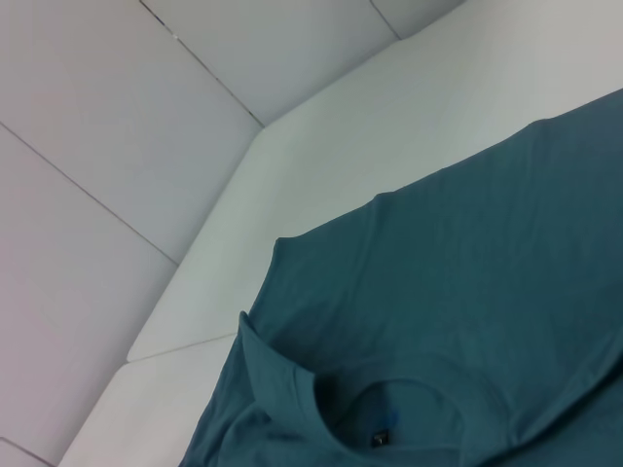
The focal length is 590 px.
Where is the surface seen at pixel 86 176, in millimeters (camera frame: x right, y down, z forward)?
(-394, -102, 1013)

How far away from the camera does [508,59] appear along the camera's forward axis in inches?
27.08

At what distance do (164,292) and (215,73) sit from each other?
475 mm

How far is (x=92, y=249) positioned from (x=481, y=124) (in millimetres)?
672

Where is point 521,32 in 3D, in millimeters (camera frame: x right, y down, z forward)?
(244, -244, 713)

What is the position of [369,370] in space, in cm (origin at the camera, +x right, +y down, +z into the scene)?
(4.4, 11.3, 49.6)

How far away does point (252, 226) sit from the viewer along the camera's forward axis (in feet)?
3.070

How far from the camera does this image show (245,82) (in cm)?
120.8

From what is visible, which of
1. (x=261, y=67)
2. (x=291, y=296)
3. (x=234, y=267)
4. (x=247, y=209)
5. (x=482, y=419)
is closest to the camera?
(x=482, y=419)

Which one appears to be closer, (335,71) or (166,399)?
(166,399)

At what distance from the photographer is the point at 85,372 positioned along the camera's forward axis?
94.3 centimetres

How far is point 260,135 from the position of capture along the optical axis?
1274 mm

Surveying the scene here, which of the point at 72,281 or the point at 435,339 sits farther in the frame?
the point at 72,281

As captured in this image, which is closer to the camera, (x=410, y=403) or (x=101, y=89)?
(x=410, y=403)

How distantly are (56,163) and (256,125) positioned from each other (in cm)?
43.4

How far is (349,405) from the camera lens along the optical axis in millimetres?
481

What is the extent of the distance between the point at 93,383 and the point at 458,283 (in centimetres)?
68.7

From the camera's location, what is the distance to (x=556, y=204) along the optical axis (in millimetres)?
468

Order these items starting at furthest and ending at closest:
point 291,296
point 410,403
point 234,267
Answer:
point 234,267
point 291,296
point 410,403

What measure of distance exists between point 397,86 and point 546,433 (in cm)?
64.0

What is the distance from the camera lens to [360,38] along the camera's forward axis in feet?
3.393

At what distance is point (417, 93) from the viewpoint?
816mm

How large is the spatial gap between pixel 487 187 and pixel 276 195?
458mm
